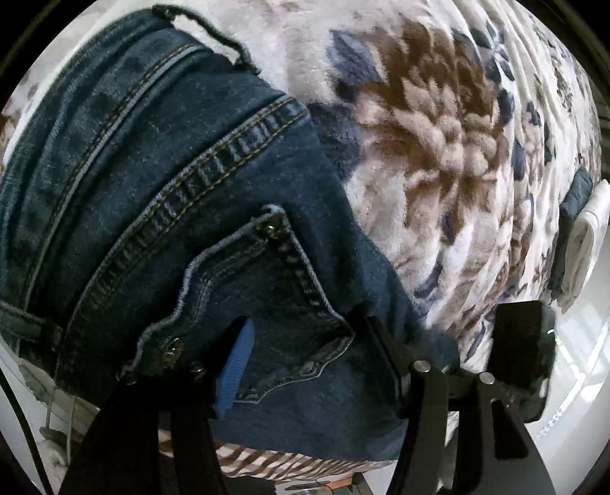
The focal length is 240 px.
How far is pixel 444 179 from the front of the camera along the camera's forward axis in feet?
0.42

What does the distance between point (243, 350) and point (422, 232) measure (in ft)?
0.41

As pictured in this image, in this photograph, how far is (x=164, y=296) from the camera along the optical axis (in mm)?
83

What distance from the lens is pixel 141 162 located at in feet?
0.21

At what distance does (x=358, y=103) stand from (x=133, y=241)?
11.8 cm

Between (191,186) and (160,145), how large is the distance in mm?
21

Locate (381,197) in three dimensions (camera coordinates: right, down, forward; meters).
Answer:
(0.041, -0.034, 0.122)

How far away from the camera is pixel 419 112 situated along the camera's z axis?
0.10m

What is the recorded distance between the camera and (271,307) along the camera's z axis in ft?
0.35

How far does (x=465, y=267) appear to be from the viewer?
0.17 m

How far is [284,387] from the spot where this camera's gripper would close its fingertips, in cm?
5.3

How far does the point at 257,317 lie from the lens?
0.350 ft

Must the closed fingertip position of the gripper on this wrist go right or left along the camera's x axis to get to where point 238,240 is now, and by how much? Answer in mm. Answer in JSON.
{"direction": "left", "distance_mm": 25}

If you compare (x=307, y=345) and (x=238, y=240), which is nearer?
(x=238, y=240)

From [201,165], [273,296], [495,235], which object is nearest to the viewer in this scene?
[201,165]

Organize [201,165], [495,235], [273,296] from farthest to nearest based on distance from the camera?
1. [495,235]
2. [273,296]
3. [201,165]

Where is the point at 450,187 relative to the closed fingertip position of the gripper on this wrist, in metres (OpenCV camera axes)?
(0.096, -0.083, 0.000)

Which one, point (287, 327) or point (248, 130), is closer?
point (248, 130)

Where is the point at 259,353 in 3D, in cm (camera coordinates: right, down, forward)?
(-2.6, 5.1, 11.8)

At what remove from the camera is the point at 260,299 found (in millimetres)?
103

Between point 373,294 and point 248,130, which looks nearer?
point 248,130

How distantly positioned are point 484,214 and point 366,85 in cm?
13.6

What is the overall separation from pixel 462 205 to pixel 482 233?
0.04m

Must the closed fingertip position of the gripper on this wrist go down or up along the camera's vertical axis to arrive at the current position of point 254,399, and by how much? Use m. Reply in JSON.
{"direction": "down", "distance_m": 0.059}

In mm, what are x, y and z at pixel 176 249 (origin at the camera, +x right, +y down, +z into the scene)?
(-48, -4, 78)

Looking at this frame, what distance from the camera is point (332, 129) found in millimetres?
101

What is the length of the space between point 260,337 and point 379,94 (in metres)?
0.14
